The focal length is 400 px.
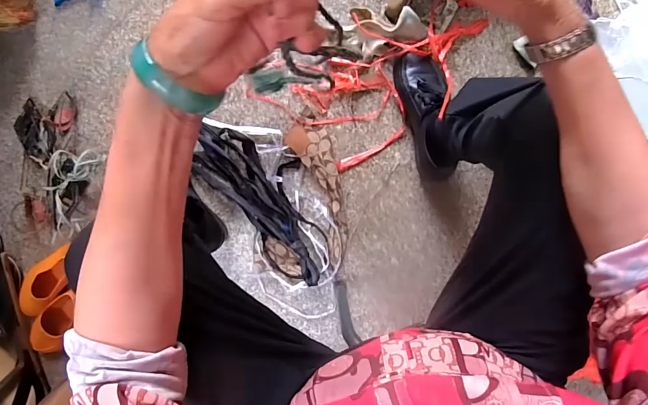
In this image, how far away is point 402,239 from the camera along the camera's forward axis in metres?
0.728

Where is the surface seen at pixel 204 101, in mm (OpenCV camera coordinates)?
(-70, -61, 223)

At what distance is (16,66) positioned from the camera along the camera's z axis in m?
0.670

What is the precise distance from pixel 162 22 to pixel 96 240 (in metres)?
0.134

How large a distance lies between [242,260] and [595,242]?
2.013ft

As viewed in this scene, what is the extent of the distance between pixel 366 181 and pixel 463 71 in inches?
10.84

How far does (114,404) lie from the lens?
0.636ft

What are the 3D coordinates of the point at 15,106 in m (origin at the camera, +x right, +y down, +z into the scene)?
(-0.695, -0.235, 0.687)

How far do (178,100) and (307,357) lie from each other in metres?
0.280

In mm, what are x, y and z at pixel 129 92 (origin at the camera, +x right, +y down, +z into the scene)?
(-109, -64, 200)

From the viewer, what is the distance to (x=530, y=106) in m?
0.310

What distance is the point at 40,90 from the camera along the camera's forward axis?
2.206 feet

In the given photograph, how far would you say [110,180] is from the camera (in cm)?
21.2

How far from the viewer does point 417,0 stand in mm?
646

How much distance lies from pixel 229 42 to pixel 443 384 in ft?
0.772

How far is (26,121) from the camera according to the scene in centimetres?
68.6

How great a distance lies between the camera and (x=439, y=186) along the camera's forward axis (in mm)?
708
